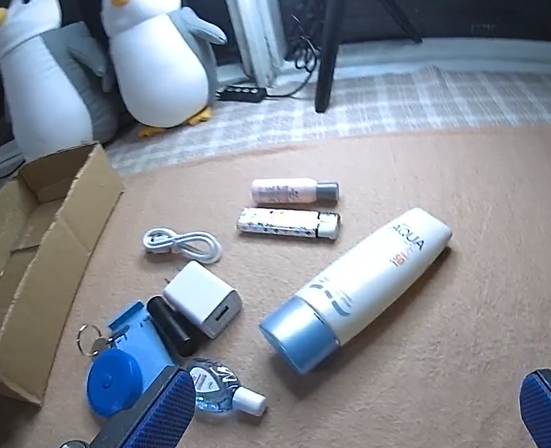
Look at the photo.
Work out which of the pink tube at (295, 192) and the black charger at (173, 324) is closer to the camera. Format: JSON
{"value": "black charger"}

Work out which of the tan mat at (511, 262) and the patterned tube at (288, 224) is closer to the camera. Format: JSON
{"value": "tan mat"}

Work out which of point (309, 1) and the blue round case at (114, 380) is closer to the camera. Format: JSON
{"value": "blue round case at (114, 380)"}

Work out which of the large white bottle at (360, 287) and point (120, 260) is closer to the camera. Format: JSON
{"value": "large white bottle at (360, 287)"}

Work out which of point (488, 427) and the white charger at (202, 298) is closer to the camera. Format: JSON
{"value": "point (488, 427)"}

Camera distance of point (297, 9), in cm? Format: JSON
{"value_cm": 45.6}

